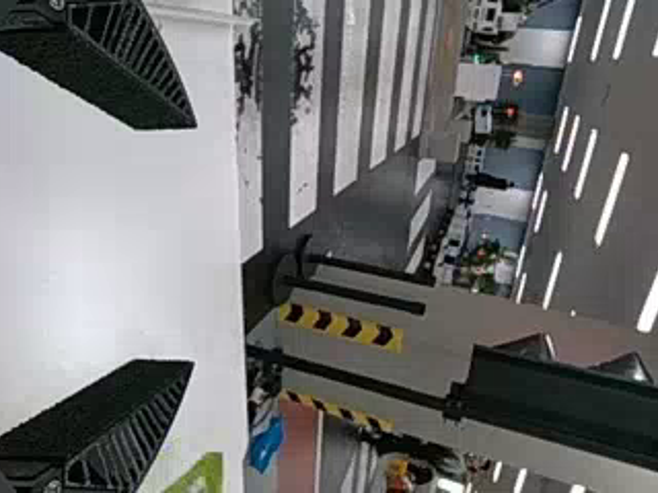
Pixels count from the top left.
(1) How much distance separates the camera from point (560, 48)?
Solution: 1240.1 cm
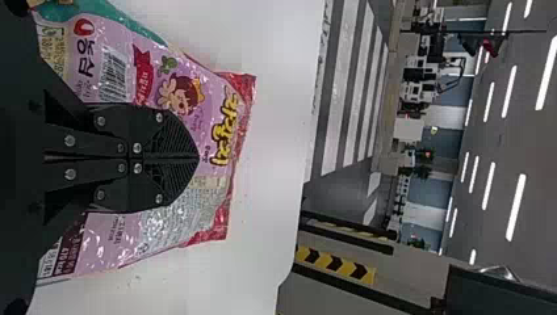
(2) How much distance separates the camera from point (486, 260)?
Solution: 624.1 cm
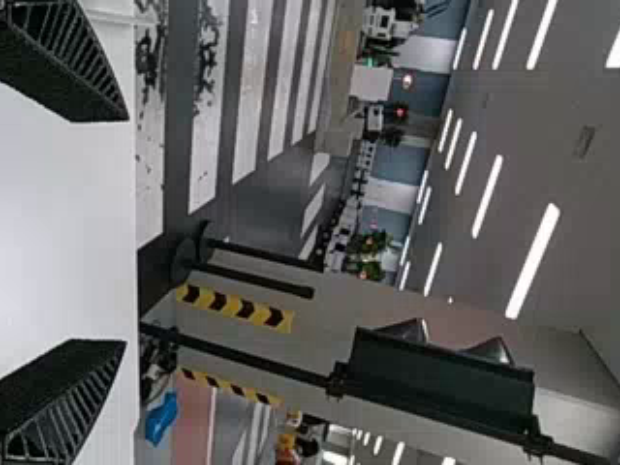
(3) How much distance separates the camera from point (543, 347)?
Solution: 278.4 cm
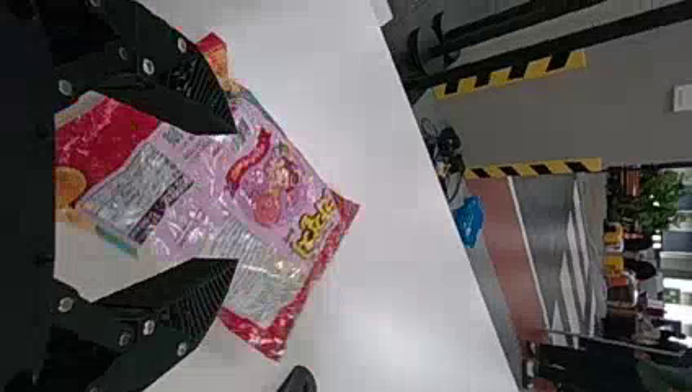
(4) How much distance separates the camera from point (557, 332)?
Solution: 430.5 cm
